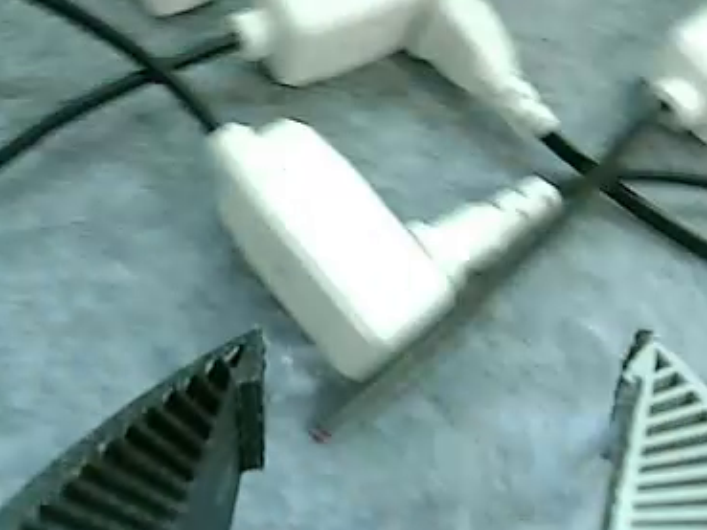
<question>How far back from the lens is the flat white plug located at column 320, row 251?</question>
<answer>16.1cm</answer>
<question>What's the distance to point column 39, row 433 from the camera position?</question>
<answer>16.7cm</answer>
<question>the depth at point column 259, row 18?</question>
<answer>19.0cm</answer>
<question>Guess how far point column 175, row 299 is from the lens.</question>
<answer>18.2cm</answer>
<question>Which is nearer to the camera, would you say: point column 579, row 226 or point column 238, row 421?</question>
<answer>Point column 238, row 421</answer>
